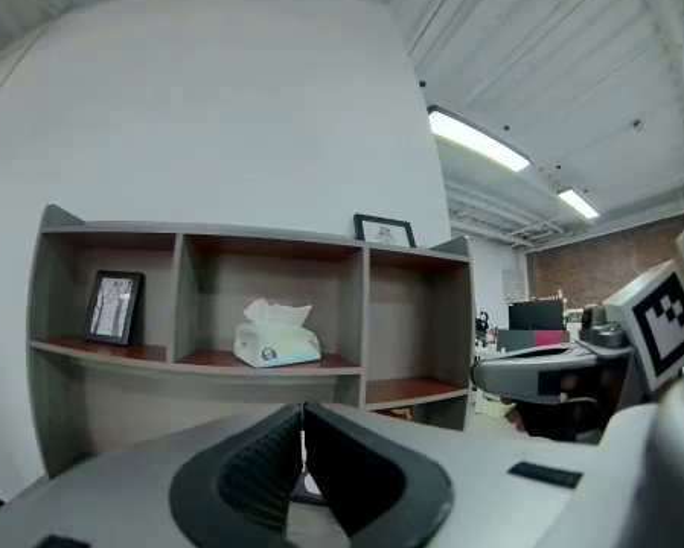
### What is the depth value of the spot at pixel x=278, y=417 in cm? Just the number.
8.7

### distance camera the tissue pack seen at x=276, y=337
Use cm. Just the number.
33.7

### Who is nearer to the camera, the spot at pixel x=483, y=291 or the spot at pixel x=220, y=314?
spot at pixel x=220, y=314

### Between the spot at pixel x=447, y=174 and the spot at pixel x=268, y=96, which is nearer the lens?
spot at pixel x=268, y=96

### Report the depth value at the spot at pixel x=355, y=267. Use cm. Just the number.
41.9

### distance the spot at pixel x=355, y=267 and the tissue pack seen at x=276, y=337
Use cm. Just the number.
18.6

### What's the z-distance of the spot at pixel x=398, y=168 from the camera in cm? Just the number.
61.9

